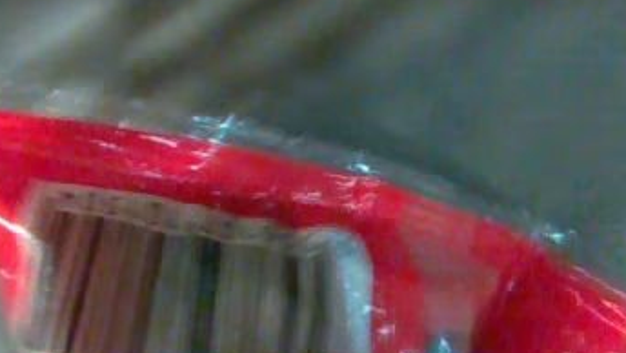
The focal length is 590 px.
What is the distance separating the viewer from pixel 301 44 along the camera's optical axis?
96mm

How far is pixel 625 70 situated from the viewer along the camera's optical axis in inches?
3.61

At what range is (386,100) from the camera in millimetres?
96

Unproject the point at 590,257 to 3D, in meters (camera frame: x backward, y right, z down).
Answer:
(-0.095, 0.043, 0.013)

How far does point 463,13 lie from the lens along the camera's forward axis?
9.3 centimetres

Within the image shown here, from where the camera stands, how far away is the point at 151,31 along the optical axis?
9.8cm

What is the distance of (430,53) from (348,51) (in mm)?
13

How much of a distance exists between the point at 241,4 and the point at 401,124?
0.033 m

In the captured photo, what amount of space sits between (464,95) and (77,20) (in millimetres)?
65

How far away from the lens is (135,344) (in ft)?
0.206

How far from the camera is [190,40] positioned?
98 millimetres

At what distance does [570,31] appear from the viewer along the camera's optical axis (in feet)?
0.300

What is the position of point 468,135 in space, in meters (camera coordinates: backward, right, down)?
(-0.096, 0.025, -0.007)

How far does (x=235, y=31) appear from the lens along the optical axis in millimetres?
97

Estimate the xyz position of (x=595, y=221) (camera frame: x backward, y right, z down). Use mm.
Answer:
(-97, 45, 7)

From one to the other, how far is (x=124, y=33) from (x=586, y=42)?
74mm

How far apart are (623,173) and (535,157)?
14 millimetres

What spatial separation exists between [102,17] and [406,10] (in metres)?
0.050
